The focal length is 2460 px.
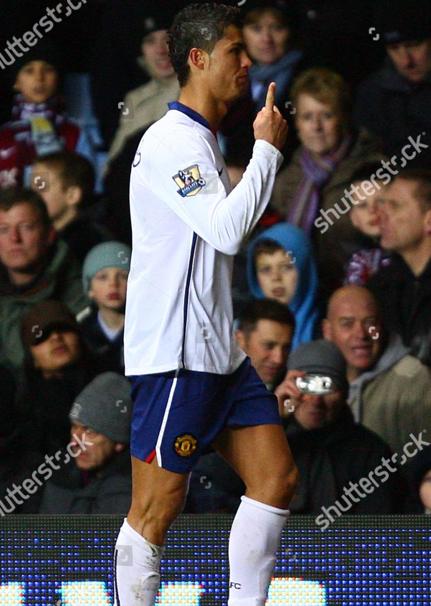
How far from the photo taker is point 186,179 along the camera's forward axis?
5402 mm

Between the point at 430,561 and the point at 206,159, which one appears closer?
the point at 206,159

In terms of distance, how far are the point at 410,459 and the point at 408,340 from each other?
0.59 meters

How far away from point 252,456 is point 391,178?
12.7 feet

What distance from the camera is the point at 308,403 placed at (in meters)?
8.67

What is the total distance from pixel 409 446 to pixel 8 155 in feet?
6.93

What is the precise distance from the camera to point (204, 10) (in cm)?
573

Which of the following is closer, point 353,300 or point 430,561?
point 430,561

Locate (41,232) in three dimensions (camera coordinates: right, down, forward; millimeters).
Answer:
(-679, -276, 9603)

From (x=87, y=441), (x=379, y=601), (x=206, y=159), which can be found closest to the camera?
(x=206, y=159)

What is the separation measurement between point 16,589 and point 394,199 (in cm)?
245

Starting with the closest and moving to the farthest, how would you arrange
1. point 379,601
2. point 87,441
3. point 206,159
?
point 206,159 < point 379,601 < point 87,441

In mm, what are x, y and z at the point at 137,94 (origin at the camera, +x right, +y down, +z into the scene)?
(-310, -826, 9783)

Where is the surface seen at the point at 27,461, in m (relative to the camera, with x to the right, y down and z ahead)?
(-0.69, 0.58, 9.04)

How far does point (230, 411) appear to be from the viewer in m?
5.67

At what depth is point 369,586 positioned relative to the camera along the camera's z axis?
7535mm

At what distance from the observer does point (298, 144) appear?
31.3ft

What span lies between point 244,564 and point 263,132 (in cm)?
98

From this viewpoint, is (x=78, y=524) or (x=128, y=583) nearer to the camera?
(x=128, y=583)

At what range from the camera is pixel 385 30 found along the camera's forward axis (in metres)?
9.57

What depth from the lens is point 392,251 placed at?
9263mm

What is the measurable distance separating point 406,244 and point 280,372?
70 centimetres

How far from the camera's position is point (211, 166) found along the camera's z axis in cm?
547
